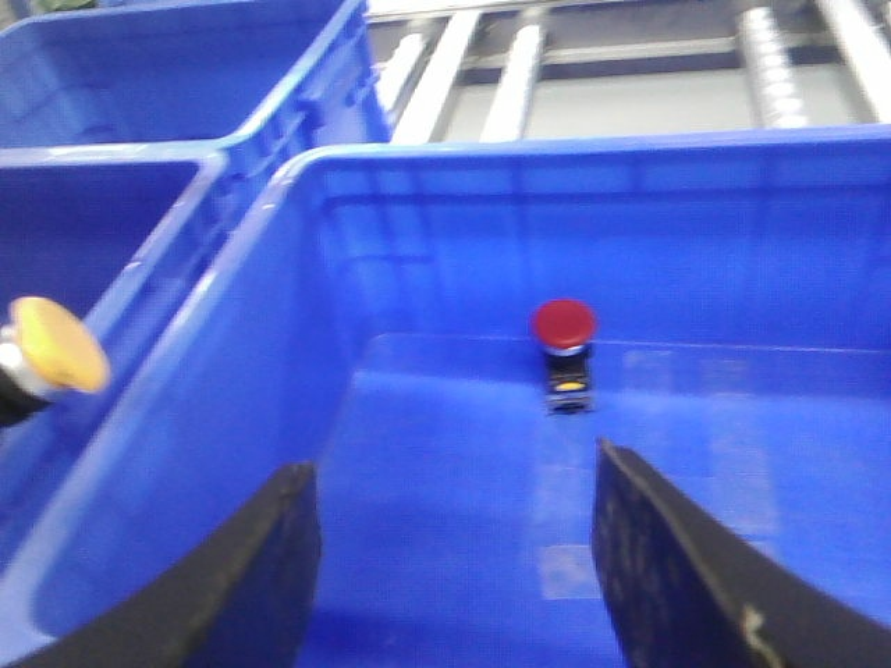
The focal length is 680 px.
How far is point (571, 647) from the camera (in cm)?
33.6
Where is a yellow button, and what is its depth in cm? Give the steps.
Pixel: (60, 348)
Edges: (13, 302), (100, 388)
Size in the image = √((100 − 13)² + (388 − 302)²) = 122 px
Real size ≈ 4.3 cm
Depth = focal length × real size / size in the image = 680 × 4.3 / 122 = 24.0 cm
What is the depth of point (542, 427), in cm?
43.2
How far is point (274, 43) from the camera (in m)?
0.69
